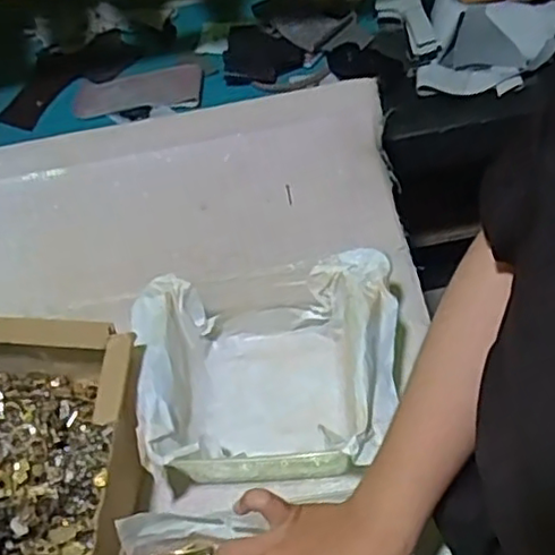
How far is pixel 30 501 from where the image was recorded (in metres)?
0.535

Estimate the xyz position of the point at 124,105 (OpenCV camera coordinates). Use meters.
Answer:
(-0.217, -0.243, 1.042)

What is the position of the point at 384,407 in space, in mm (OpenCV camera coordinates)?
(80, 97, 525)

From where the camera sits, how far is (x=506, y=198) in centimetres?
37.4

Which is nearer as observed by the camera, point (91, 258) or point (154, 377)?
point (154, 377)

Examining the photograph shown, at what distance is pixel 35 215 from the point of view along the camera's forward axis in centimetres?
76.1

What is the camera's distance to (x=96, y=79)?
43.26 inches

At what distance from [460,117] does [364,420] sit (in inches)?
22.30

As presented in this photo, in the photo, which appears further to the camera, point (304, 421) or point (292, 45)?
point (292, 45)

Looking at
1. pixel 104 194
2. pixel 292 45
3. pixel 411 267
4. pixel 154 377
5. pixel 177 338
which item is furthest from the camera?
pixel 292 45

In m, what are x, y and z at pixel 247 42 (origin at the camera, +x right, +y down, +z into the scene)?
(-0.043, -0.348, 1.082)

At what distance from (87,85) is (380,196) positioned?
1.833 ft

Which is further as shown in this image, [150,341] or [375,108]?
[375,108]

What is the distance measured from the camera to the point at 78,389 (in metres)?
0.603

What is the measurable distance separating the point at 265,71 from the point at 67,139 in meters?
0.355

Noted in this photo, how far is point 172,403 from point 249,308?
0.127 meters

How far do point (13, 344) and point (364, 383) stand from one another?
272mm

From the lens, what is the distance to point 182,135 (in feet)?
2.612

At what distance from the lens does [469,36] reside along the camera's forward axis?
966 millimetres

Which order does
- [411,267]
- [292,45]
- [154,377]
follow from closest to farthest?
[154,377]
[411,267]
[292,45]

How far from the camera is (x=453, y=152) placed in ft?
3.089

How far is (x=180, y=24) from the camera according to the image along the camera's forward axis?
3.774 ft

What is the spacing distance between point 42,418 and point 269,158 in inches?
14.13
